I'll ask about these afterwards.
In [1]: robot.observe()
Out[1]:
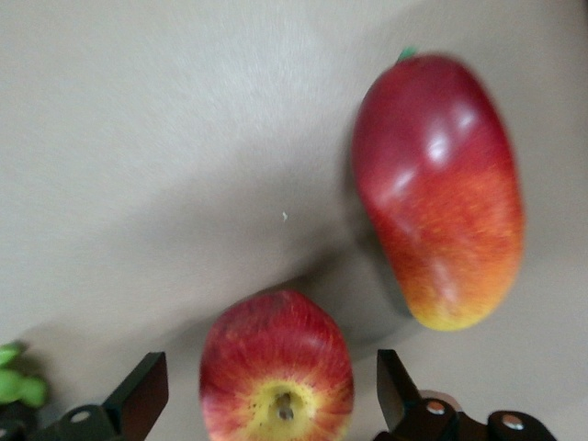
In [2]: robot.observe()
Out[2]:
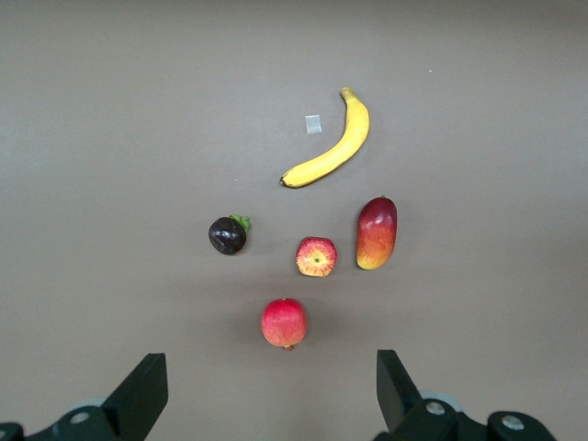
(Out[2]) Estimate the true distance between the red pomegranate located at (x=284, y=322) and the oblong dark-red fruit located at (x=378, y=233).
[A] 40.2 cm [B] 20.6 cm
B
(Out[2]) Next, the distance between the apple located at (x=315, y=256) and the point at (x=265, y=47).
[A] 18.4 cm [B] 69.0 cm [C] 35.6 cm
C
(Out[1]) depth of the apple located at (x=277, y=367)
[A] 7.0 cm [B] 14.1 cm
B
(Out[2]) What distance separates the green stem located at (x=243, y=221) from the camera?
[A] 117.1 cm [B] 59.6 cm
B
